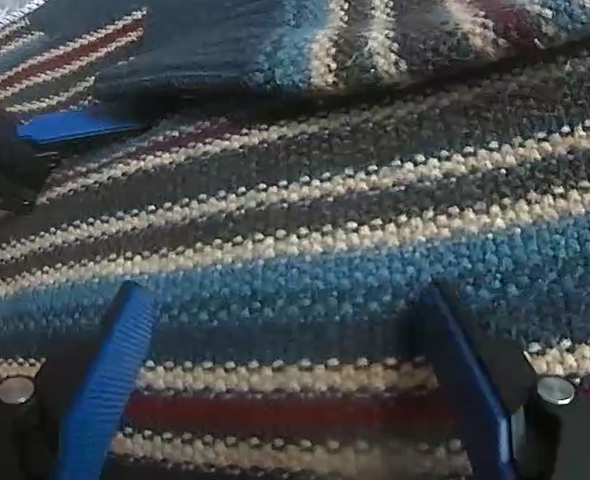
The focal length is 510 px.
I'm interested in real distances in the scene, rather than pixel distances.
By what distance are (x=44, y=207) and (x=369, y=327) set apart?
0.152m

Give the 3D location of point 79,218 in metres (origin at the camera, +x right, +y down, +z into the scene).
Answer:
(-0.085, -0.007, 0.190)

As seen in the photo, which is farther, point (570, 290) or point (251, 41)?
point (251, 41)

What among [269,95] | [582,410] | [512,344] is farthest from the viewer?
[269,95]

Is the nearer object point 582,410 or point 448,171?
point 582,410

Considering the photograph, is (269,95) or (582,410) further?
(269,95)

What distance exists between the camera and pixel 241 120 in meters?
0.177

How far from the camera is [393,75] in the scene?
0.139 m

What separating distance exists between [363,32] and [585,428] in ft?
0.423

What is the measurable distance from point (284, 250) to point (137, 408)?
0.065m

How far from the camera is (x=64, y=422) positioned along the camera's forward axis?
0.247 feet

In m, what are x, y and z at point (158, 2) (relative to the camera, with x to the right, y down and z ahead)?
(-0.070, -0.118, 0.231)

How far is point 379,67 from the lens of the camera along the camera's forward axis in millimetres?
138

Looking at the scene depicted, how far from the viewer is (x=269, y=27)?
178mm

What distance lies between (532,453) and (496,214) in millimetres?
69

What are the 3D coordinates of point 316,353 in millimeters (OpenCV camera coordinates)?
(6, 29, 129)

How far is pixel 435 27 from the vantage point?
0.135 m

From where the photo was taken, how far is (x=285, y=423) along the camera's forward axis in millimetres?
124

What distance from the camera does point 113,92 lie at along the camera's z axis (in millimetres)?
201

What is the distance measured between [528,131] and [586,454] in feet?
0.307

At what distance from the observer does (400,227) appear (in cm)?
13.5

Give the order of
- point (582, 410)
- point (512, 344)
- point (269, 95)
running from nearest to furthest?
point (582, 410)
point (512, 344)
point (269, 95)

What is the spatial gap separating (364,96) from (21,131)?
0.148 m
